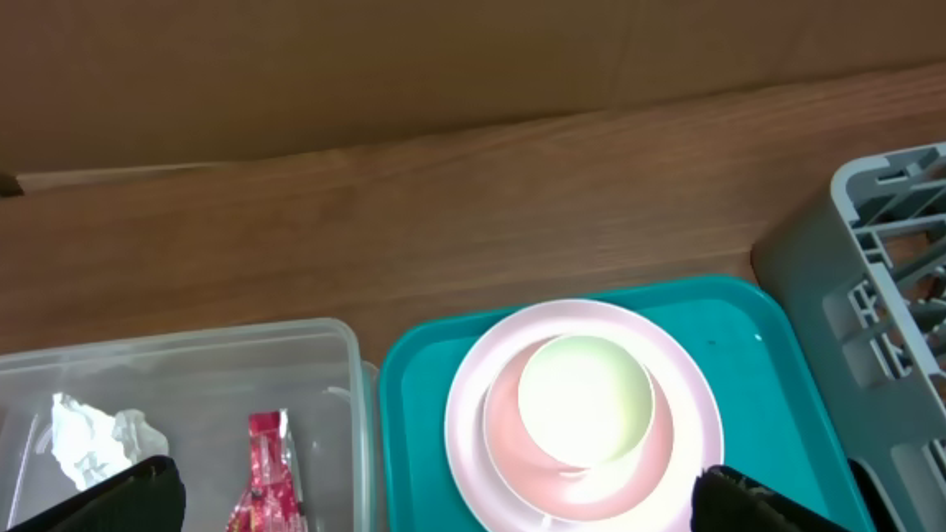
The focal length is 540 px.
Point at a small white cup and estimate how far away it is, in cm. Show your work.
Pixel: (584, 396)
Opposite edges: (519, 401), (653, 401)
Size in the image = 653 - 519 = 134 px
Real size: about 7.4 cm
Depth = focal length * real size / size in the image = 540 * 7.4 / 134 = 29.8 cm
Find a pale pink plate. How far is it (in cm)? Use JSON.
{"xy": [667, 481], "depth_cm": 34.9}
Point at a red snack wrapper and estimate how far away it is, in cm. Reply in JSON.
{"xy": [267, 503], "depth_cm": 36.6}
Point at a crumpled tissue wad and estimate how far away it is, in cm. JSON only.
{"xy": [94, 437], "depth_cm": 36.6}
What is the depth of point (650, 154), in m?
0.471
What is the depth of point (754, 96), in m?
0.481
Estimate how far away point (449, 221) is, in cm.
47.1
